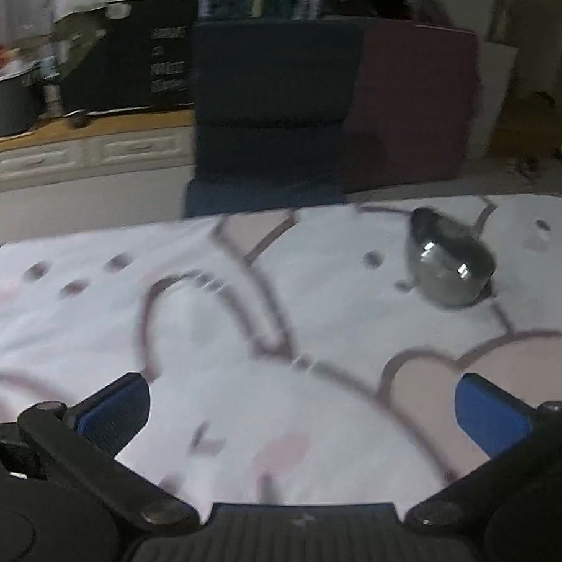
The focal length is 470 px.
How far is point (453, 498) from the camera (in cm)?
6.5
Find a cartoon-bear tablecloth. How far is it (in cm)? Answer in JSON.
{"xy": [118, 301], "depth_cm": 39.7}
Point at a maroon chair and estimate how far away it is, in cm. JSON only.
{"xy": [412, 103], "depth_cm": 187.1}
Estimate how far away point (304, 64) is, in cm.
99.4
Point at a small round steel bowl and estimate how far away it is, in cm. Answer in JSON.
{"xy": [450, 261], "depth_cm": 42.7}
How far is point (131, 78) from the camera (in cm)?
173.1
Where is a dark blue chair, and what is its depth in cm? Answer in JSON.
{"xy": [270, 109], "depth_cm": 106.5}
